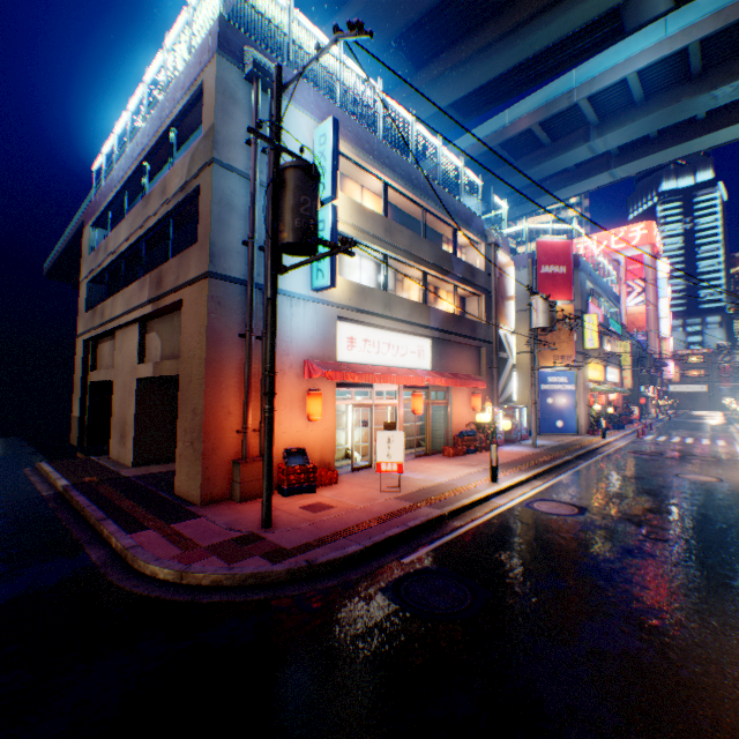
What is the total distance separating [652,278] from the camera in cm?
6328

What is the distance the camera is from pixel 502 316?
2233 centimetres

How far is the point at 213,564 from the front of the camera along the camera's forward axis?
5918 mm

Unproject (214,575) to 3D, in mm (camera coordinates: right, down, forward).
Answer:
(-2364, 3138, 5625)

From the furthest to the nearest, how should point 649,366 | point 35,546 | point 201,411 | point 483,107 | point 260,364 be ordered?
point 649,366
point 483,107
point 260,364
point 201,411
point 35,546

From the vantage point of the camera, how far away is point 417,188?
1647 cm

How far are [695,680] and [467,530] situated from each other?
439 cm

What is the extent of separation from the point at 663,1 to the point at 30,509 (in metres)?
37.8

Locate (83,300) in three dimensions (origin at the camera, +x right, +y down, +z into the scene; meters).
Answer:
(-15.25, -3.67, 19.72)

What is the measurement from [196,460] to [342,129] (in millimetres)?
11931

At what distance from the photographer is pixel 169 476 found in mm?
12078

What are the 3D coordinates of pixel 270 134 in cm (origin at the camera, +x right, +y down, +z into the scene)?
(-280, -666, 1048)

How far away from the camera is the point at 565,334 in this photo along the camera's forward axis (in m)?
25.8

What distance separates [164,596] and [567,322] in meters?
18.9

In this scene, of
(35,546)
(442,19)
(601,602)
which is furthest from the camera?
(442,19)

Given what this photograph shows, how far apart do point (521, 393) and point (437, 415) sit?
34.8 feet

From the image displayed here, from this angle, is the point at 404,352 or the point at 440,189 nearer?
the point at 404,352

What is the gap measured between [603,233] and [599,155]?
4117 cm

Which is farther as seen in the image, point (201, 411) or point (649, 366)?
point (649, 366)

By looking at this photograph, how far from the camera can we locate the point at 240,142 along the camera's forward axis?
10148mm

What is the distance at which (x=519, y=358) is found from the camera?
1032 inches

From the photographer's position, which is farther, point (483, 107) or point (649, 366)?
point (649, 366)

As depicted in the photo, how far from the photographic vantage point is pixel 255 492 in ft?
31.5
